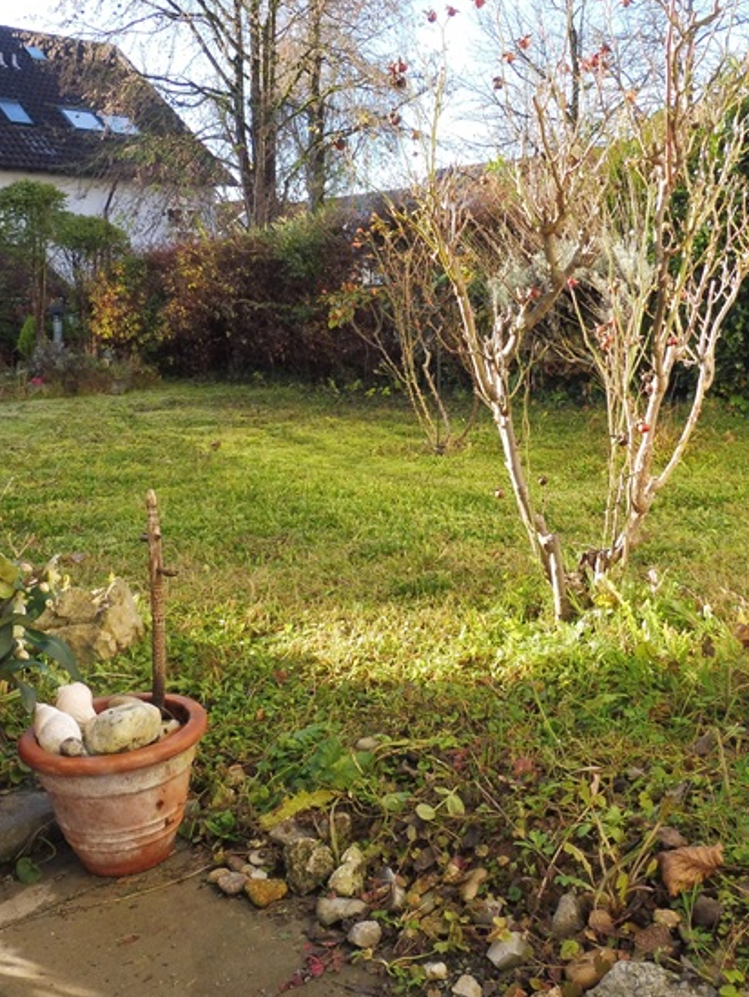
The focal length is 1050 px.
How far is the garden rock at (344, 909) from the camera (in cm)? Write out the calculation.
Edge pixels: (314, 910), (366, 910)
Actual span ≈ 6.9 cm
Span in the image = 366 − 314 = 52 px
Depth = focal length × actual span ÷ span in the image = 1050 × 6.9 ÷ 52 = 139.3 cm
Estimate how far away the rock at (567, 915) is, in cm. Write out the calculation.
Edge pixels: (567, 892), (567, 937)
Actual span ≈ 6.2 cm
Span in the image = 937 − 892 = 45 px
Depth = focal length × actual span ÷ span in the image = 1050 × 6.2 ÷ 45 = 144.7 cm
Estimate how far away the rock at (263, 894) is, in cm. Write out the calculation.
Edge pixels: (243, 891), (288, 891)
Actual span ≈ 6.2 cm
Span in the image = 288 − 243 = 45 px
Depth = focal length × actual span ÷ span in the image = 1050 × 6.2 ÷ 45 = 144.7 cm
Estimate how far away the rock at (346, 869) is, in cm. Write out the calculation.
Edge pixels: (359, 847), (332, 894)
Actual span ≈ 7.5 cm
Span in the image = √((359 − 332)² + (894 − 847)²) = 54 px
Depth = focal length × actual span ÷ span in the image = 1050 × 7.5 ÷ 54 = 145.8 cm
